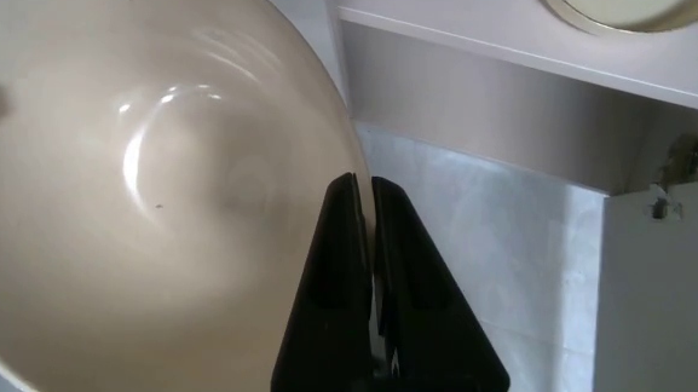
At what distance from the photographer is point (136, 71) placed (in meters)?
0.16

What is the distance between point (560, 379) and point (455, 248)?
0.27m

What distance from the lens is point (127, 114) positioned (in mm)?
167

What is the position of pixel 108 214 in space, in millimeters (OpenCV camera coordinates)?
(-106, 8, 170)

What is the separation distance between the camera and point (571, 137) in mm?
546

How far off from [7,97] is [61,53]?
0.084 feet

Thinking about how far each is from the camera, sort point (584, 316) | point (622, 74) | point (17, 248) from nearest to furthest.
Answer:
point (17, 248), point (622, 74), point (584, 316)

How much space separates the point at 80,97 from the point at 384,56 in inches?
18.73

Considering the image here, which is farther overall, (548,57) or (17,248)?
(548,57)

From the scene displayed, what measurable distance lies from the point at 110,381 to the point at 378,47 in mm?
535

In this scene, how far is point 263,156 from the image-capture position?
0.557 feet

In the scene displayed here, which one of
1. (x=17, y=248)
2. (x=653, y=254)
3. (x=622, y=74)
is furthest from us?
(x=653, y=254)

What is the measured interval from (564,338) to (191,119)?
2.264ft

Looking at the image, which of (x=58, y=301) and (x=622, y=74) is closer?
(x=58, y=301)

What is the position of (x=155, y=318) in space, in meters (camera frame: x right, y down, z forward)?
(-0.082, 0.052, 0.164)

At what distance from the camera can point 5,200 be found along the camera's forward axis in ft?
0.48

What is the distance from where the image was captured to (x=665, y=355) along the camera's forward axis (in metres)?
0.41

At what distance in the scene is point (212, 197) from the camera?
0.18m

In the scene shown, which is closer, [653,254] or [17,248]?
[17,248]

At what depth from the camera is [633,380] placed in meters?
0.45

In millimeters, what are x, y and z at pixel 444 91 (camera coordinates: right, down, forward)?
(135, -149, 563)

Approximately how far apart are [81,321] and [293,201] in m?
0.10

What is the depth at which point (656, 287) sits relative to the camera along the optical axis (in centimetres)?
43.8
